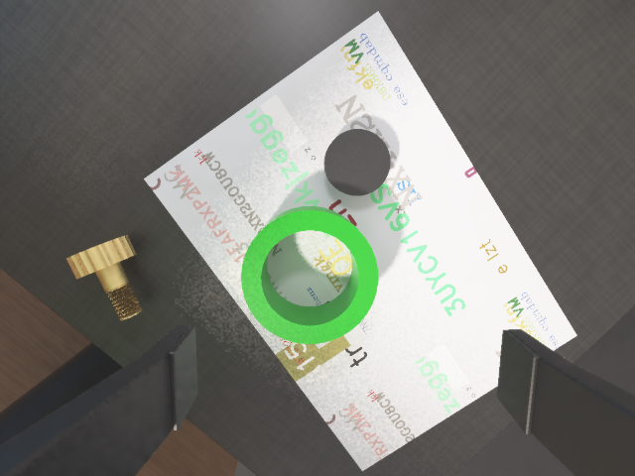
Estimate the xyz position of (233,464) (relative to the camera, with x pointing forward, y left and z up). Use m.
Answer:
(0.887, 0.184, -0.496)

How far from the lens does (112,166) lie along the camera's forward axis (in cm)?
34.6

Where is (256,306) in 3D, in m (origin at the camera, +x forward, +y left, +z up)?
(0.317, 0.048, -0.054)

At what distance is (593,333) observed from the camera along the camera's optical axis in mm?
379

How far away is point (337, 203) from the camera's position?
0.355 metres

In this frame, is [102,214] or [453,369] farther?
[453,369]

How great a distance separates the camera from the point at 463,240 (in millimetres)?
362

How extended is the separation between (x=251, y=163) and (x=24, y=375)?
62.3 cm

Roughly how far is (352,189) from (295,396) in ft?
0.658

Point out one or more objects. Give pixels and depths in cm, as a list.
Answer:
- bolt (109,273): 32.7 cm
- cap (357,162): 33.2 cm

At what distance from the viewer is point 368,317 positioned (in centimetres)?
37.1

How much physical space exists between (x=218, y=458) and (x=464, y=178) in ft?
2.656

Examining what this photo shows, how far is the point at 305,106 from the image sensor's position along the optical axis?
0.342 metres

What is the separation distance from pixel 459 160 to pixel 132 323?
12.83 inches

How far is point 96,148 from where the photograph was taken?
34.4 centimetres

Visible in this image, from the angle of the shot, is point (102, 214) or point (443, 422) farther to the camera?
point (443, 422)

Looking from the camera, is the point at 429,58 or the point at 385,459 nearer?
the point at 429,58

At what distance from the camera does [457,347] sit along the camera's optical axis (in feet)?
1.238
